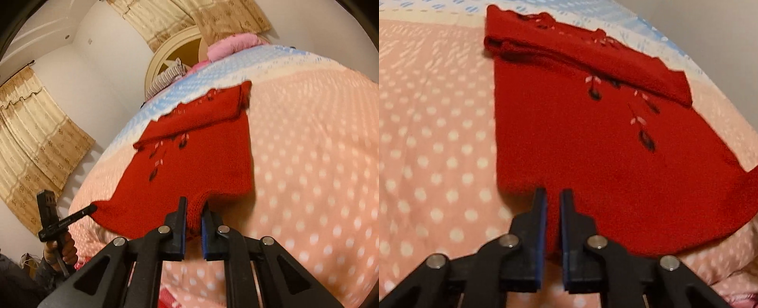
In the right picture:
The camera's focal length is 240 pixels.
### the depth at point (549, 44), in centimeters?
Roughly 29 centimeters

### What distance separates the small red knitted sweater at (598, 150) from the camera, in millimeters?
Roughly 217 millimeters

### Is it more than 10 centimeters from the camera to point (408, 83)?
Yep

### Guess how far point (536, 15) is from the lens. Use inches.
Roughly 17 inches

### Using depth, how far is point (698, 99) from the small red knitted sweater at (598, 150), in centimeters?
Roughly 37 centimeters

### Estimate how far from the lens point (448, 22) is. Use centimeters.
Roughly 31 centimeters

